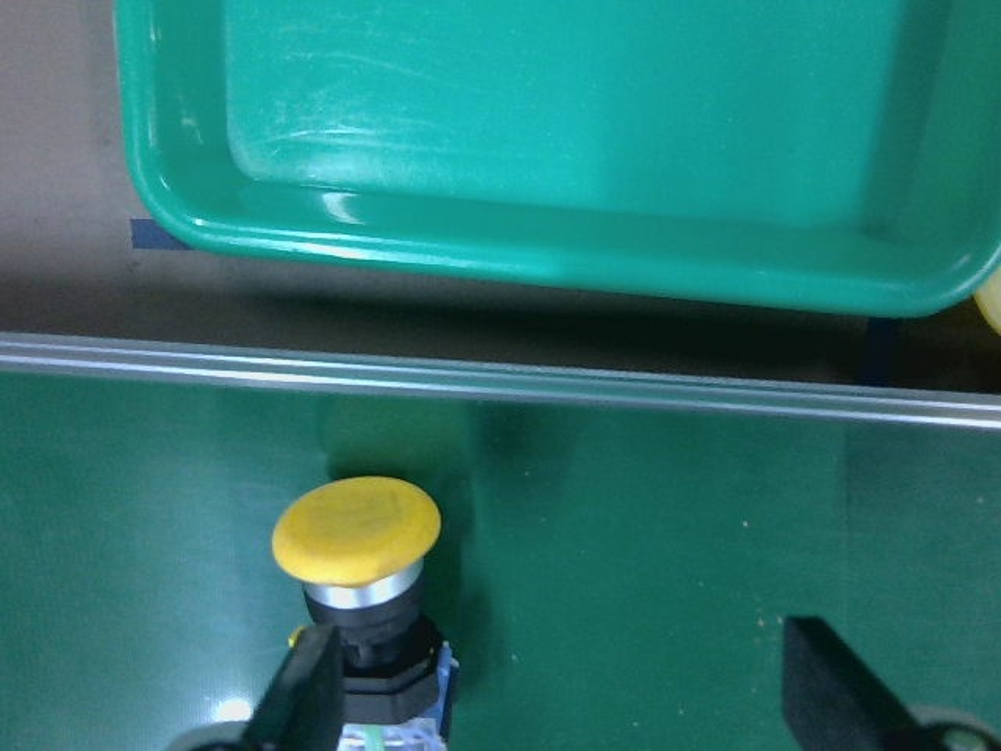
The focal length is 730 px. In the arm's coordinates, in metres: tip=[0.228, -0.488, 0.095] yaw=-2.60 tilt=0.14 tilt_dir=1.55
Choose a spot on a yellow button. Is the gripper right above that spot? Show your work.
Yellow button: pixel (355, 531)
Going straight down, the gripper lands at: (557, 565)
Gap right in the image: about -0.047 m
Gap up in the image: about 0.019 m
Image right, in the arm's axes = (cos(yaw), sin(yaw)) = (cos(-2.60), sin(-2.60)) = (-0.857, -0.516)
Image up, in the arm's axes = (-sin(yaw), cos(yaw)) = (0.516, -0.857)
Move = gap right * image right + gap up * image up = -0.047 * (-0.857, -0.516) + 0.019 * (0.516, -0.857) = (0.050, 0.008) m
Goal = tip + move = (0.228, -0.488) + (0.050, 0.008) = (0.278, -0.480) m
Distance to move = sqrt(0.050^2 + 0.008^2) = 0.051 m
Lined up (within 0.02 m)? 0.051 >= 0.02, so no
